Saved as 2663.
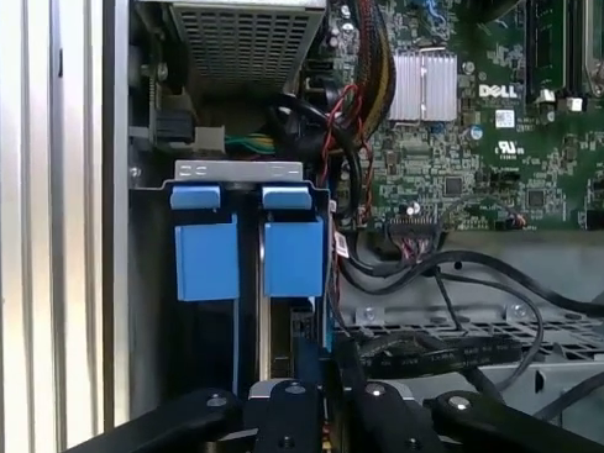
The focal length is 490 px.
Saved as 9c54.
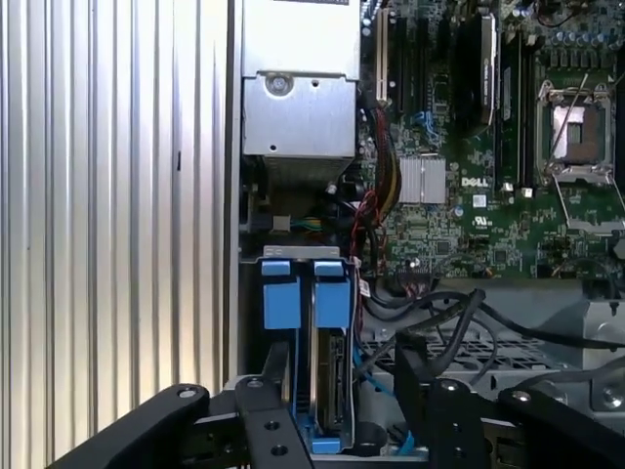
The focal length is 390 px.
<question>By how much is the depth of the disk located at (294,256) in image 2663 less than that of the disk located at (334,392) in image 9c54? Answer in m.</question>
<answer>0.060 metres</answer>
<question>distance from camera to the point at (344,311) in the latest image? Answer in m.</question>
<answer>0.225 metres</answer>
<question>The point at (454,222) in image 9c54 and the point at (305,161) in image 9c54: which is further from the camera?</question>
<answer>The point at (454,222) in image 9c54</answer>
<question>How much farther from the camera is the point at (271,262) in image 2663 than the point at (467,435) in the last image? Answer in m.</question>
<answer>0.079 metres</answer>
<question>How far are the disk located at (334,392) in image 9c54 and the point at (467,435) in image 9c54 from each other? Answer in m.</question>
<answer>0.149 metres</answer>
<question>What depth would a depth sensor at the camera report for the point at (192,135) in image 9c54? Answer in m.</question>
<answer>0.372 metres</answer>
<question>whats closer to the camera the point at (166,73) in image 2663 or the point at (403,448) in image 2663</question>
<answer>The point at (403,448) in image 2663</answer>
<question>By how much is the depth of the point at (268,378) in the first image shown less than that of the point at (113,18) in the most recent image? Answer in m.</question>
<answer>0.188 metres</answer>
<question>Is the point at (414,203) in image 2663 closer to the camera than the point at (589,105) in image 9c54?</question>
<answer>Yes</answer>
